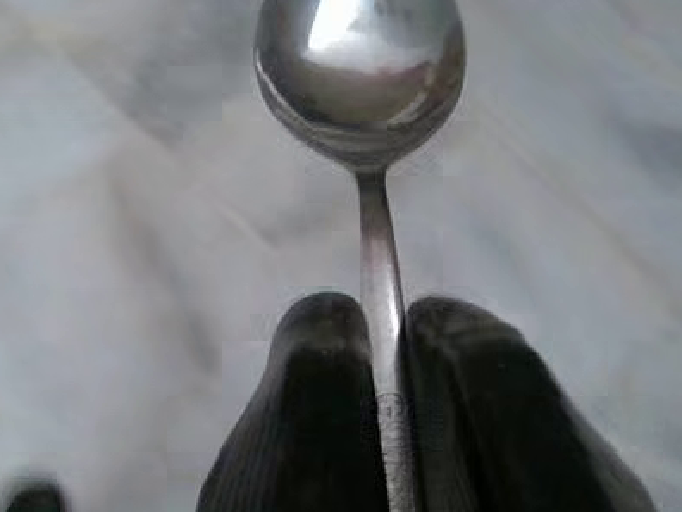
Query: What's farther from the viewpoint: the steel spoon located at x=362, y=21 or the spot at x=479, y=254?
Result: the spot at x=479, y=254
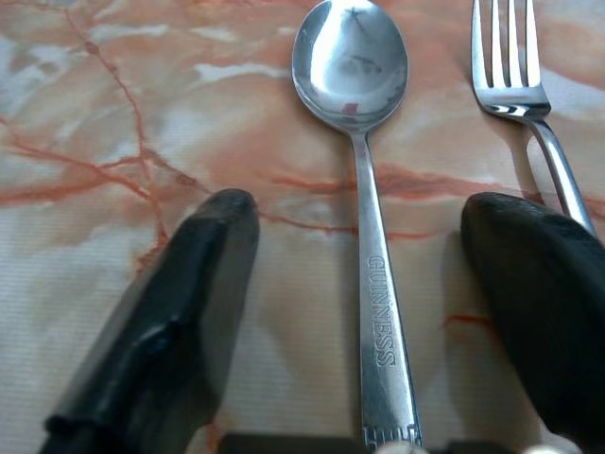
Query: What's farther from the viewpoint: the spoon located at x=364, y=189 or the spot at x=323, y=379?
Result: the spoon located at x=364, y=189
